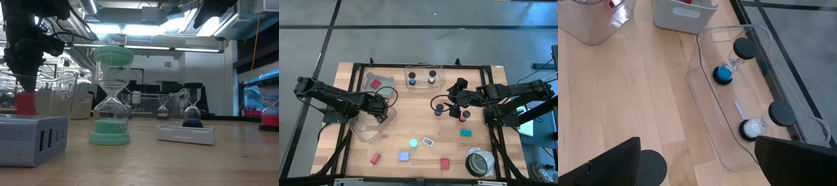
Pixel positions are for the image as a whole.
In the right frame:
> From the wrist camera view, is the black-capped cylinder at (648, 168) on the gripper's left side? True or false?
True
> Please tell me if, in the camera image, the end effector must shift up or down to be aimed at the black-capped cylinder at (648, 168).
Nudge it down.
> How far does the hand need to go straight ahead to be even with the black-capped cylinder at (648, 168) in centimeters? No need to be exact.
Close to 11 centimeters.
